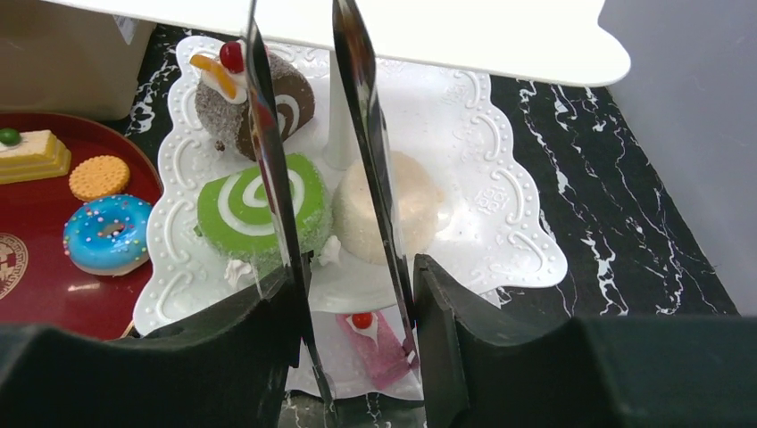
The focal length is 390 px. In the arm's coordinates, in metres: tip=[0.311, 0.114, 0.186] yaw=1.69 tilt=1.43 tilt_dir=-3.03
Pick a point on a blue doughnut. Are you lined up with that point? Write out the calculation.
Blue doughnut: pixel (106, 226)
Where the gripper would land if lowered straight down: (359, 289)
Gap right in the picture ≈ -0.200 m
Gap up in the picture ≈ 0.093 m
Picture right, in the arm's axes = (cos(yaw), sin(yaw)) = (cos(1.69), sin(1.69)) = (-0.119, 0.993)
Picture up, in the arm's axes = (-sin(yaw), cos(yaw)) = (-0.993, -0.119)
Move = gap right × picture right + gap up × picture up = -0.200 × (-0.119, 0.993) + 0.093 × (-0.993, -0.119) = (-0.069, -0.210) m
Goal = tip + move = (0.311, 0.114) + (-0.069, -0.210) = (0.242, -0.096) m
Length of the move = √((-0.069)² + (-0.210)²) = 0.221 m
Lined up (within 0.02 m)? 0.221 ≥ 0.02, so no
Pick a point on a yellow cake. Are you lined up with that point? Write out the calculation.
Yellow cake: pixel (37, 160)
Where the gripper would land if lowered straight down: (359, 289)
Gap right in the picture ≈ -0.278 m
Gap up in the picture ≈ 0.156 m
Picture right, in the arm's axes = (cos(yaw), sin(yaw)) = (cos(1.69), sin(1.69)) = (-0.119, 0.993)
Picture up, in the arm's axes = (-sin(yaw), cos(yaw)) = (-0.993, -0.119)
Move = gap right × picture right + gap up × picture up = -0.278 × (-0.119, 0.993) + 0.156 × (-0.993, -0.119) = (-0.122, -0.295) m
Goal = tip + move = (0.311, 0.114) + (-0.122, -0.295) = (0.189, -0.181) m
Length of the move = √((-0.122)² + (-0.295)²) = 0.319 m
Lined up (within 0.02 m)? 0.319 ≥ 0.02, so no
